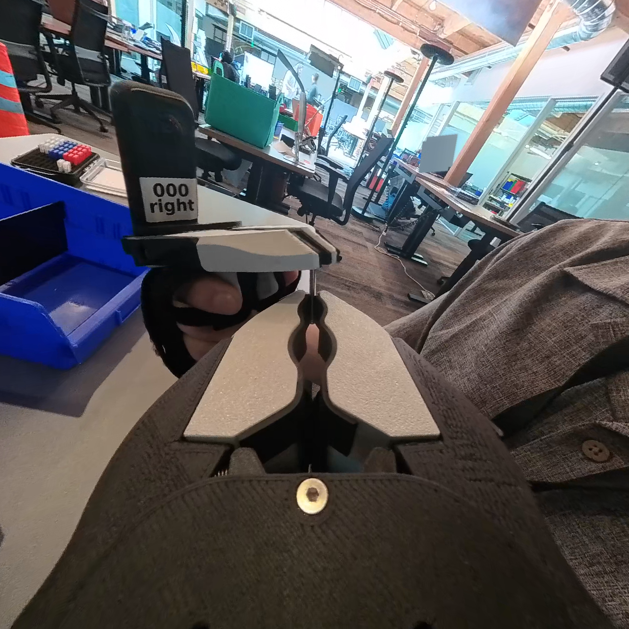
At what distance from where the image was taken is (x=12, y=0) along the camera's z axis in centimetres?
170.4

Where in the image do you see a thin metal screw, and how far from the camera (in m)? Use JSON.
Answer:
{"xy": [312, 284], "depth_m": 0.155}

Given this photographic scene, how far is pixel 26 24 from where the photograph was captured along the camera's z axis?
1872mm

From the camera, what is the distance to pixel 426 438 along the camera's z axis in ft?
0.207

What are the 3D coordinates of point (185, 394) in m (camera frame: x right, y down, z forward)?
(-0.036, 0.023, 0.074)

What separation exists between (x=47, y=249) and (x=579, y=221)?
635 millimetres

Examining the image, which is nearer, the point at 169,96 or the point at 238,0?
the point at 169,96

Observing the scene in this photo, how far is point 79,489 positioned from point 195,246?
240 millimetres

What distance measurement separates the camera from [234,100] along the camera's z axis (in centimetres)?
161.0

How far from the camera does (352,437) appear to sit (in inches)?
2.70

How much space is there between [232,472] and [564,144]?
17.130 feet

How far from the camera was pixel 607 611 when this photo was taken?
12.5cm

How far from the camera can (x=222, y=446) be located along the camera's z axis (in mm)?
62

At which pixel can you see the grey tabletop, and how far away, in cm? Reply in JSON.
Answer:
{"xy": [68, 476], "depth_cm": 21.7}

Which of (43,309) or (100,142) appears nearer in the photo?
(43,309)

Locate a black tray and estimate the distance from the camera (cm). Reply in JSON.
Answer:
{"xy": [32, 163], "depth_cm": 52.2}

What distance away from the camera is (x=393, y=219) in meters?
3.864

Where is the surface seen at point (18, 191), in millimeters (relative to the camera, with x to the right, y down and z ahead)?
(-399, -165, 355)

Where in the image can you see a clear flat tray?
(102, 179)

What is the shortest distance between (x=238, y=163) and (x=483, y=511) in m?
2.628

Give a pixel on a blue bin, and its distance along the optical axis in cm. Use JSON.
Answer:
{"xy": [37, 336], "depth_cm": 23.8}
